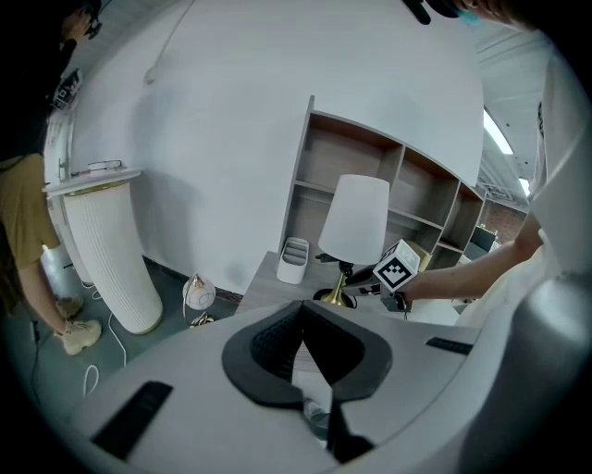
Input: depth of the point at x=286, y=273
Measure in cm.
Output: approx. 48.6 cm
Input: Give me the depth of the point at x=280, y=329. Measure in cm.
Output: approx. 7.6 cm
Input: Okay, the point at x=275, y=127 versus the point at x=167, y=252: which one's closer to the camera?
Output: the point at x=275, y=127
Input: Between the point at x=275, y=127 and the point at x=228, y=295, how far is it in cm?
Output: approx. 95.6 cm
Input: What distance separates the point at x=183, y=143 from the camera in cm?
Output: approx. 48.2 cm
